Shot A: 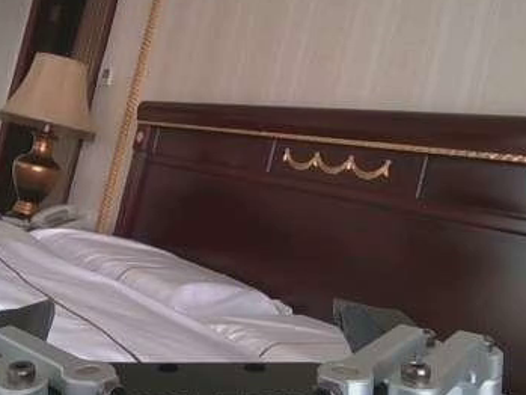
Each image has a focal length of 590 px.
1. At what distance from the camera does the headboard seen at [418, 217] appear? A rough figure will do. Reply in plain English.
1.4 m.
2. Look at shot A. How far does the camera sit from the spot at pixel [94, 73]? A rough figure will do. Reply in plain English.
It's roughly 2.7 m from the lens.
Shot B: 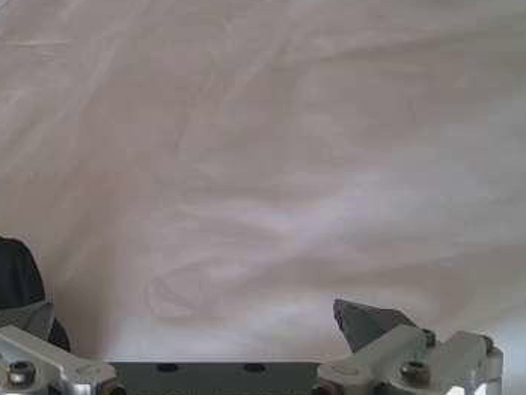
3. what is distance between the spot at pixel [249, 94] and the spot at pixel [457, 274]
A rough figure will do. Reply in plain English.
That's roughly 0.2 m.
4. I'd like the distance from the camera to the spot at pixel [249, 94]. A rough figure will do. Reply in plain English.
It's 0.4 m away.
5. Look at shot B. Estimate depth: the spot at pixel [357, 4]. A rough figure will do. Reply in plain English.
Close to 0.5 m.
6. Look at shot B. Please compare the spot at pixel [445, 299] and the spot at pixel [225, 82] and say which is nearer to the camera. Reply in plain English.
The spot at pixel [445, 299] is closer.
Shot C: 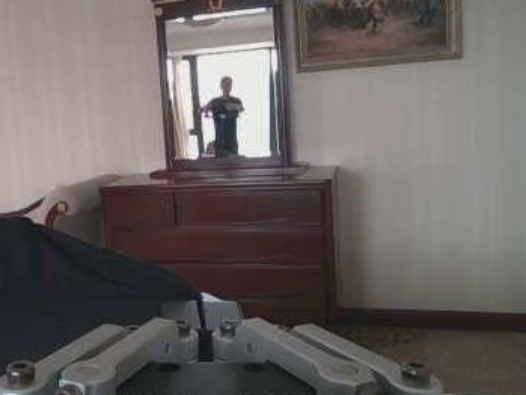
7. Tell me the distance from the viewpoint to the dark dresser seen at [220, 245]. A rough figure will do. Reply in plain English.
About 2.9 m from the camera.
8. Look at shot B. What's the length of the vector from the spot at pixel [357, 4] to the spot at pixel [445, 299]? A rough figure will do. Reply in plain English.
That's roughly 0.3 m.
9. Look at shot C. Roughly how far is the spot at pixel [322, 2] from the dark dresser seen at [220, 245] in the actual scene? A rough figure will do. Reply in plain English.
They're about 1.4 m apart.
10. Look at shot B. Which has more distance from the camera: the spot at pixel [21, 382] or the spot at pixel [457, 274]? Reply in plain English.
The spot at pixel [457, 274] is the more distant one.
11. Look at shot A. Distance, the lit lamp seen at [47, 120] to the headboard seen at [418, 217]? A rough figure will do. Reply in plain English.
About 1.6 m.
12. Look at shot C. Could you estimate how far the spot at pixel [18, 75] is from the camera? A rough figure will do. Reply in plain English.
Around 3.5 m.
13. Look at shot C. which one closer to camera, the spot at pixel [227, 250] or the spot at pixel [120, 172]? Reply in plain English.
The spot at pixel [227, 250] is in front.
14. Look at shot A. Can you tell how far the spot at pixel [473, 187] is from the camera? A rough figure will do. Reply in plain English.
About 1.3 m from the camera.
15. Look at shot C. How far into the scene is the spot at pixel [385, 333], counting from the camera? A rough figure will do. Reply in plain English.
Somewhere near 3.3 m.
